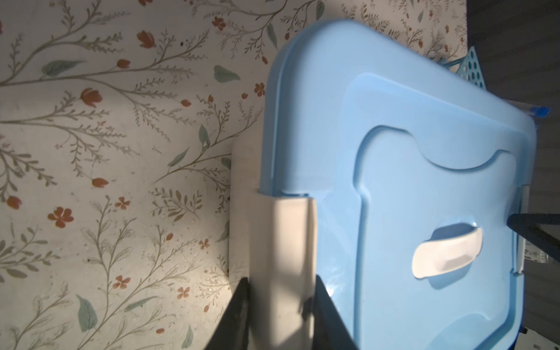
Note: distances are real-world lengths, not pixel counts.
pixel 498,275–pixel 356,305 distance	20.8 cm
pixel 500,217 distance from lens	20.1 cm
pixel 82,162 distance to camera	18.5 cm
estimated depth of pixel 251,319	8.2 cm
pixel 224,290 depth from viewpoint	25.5 cm
